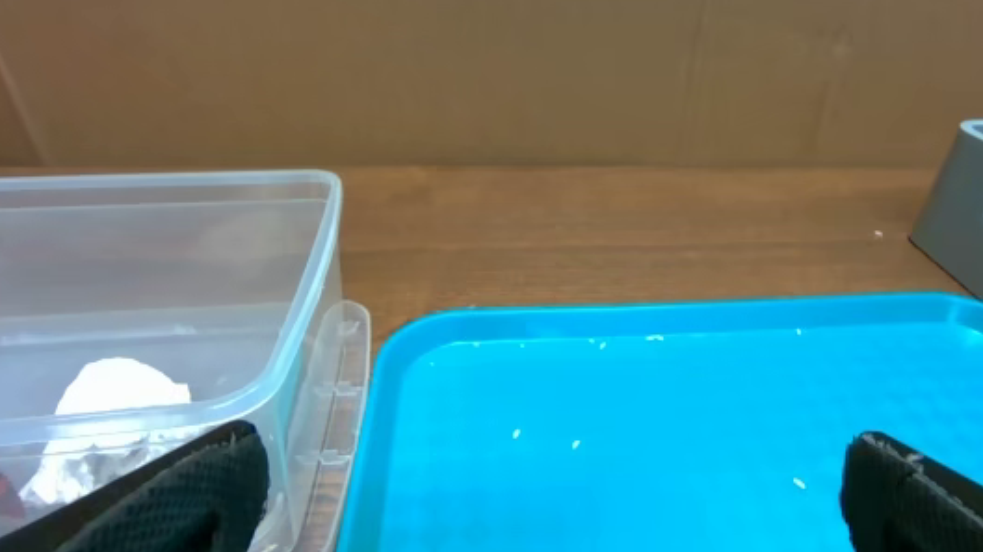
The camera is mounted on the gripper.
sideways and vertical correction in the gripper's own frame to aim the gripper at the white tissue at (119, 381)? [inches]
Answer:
The gripper should go 7.9in to the left and 4.2in down.
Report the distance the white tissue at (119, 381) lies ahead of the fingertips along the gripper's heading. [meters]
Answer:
That'd be 0.146m.
